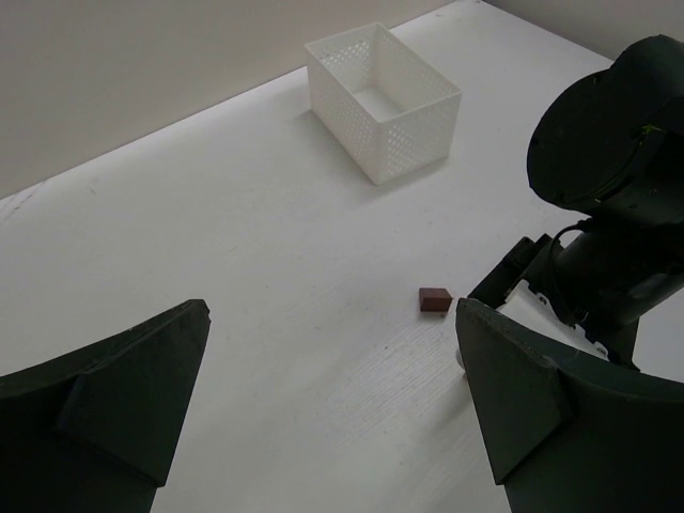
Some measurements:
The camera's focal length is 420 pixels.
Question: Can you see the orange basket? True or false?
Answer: False

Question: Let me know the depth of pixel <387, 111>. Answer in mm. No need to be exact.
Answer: 631 millimetres

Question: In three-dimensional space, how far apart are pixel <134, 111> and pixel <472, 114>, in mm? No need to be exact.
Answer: 492 millimetres

